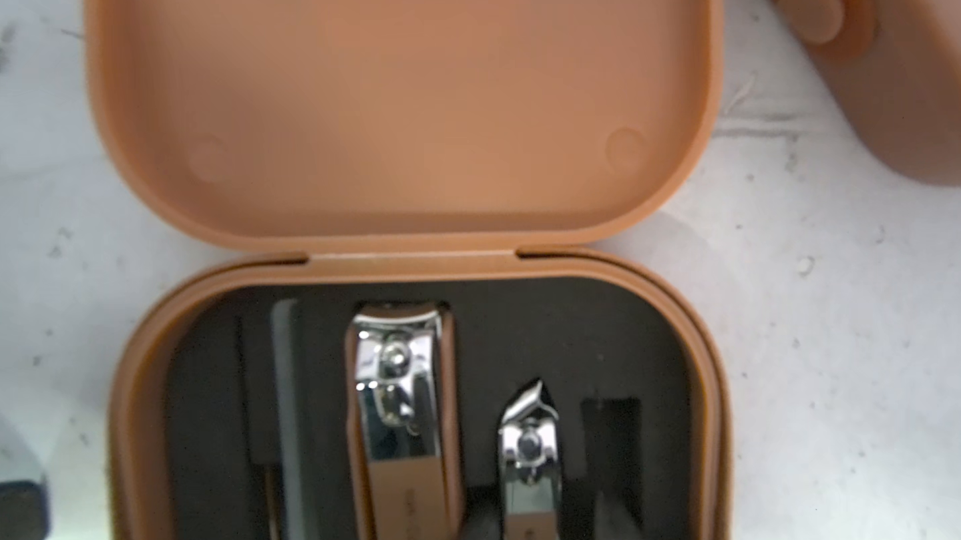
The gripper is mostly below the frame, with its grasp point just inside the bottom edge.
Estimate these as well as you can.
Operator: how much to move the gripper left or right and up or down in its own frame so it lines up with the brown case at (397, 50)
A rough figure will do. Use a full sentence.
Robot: The alignment correction needed for the brown case at (397, 50) in the end effector's frame is 3 centimeters to the left and 8 centimeters up.
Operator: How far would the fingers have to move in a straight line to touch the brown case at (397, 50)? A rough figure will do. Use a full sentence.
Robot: The gap between the jaw tips and the brown case at (397, 50) is about 9 centimeters.
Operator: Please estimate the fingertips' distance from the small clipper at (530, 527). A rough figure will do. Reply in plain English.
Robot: Straight-line range from the fingertips to the small clipper at (530, 527): 1 centimeter.
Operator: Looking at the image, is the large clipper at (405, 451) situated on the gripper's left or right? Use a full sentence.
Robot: Aligning the TCP with the large clipper at (405, 451) requires a shift to the left.
